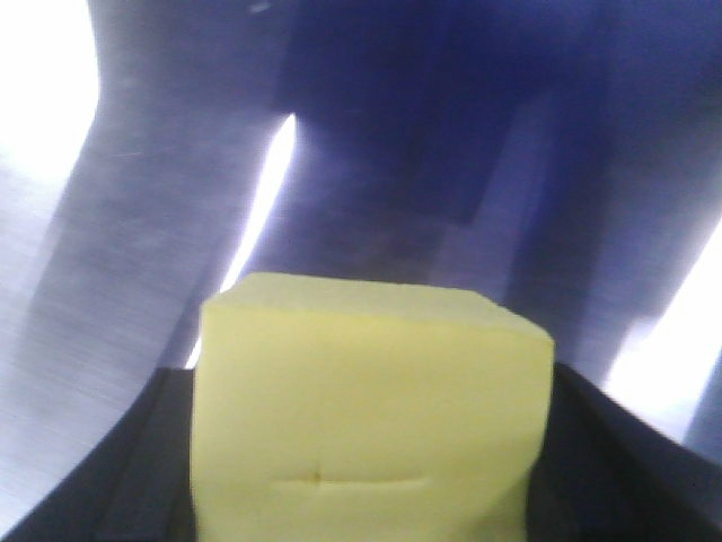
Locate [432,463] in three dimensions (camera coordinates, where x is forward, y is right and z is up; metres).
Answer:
(0.080, 0.010, -0.030)

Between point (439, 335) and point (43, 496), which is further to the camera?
point (43, 496)

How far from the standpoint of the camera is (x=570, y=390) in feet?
0.316

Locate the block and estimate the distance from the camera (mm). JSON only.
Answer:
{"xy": [367, 407], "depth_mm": 78}

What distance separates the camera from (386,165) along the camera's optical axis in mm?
241

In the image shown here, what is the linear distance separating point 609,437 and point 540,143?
207 millimetres

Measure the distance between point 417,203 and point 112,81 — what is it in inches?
6.11

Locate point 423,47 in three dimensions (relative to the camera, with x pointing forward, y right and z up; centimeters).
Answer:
(27.2, 3.1, 9.9)

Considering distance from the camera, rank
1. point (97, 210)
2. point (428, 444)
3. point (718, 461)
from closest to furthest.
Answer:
point (428, 444) < point (718, 461) < point (97, 210)

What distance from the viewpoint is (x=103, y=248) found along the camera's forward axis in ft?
0.821

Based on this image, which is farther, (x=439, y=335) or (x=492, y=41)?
(x=492, y=41)

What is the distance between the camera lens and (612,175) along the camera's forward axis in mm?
265

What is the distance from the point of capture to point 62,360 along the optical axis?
9.56 inches

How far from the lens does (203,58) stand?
0.271 metres

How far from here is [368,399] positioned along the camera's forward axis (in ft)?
0.257

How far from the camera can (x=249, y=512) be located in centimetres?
7.8

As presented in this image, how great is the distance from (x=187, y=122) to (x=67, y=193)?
6.3 centimetres

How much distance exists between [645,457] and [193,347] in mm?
167
